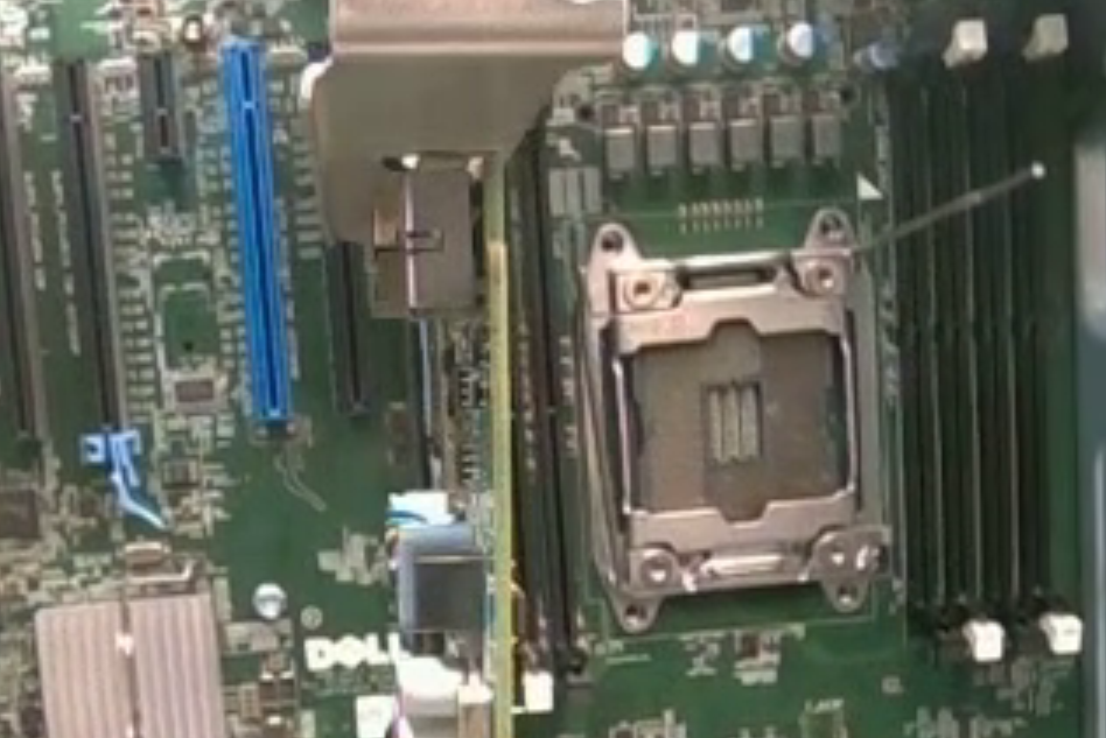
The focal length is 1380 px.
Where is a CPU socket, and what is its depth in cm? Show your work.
Position in the image: (726, 362)
Endpoints: (722, 256), (743, 584)
Span in the image = √((743 − 722)² + (584 − 256)²) = 329 px
Physical span ≈ 8.3 cm
Depth = focal length × physical span ÷ span in the image = 1380 × 8.3 ÷ 329 = 34.8 cm
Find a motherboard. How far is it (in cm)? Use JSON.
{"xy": [159, 431], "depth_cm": 34.5}
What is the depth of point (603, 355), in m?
0.345
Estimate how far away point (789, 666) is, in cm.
35.9
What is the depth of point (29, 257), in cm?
33.7
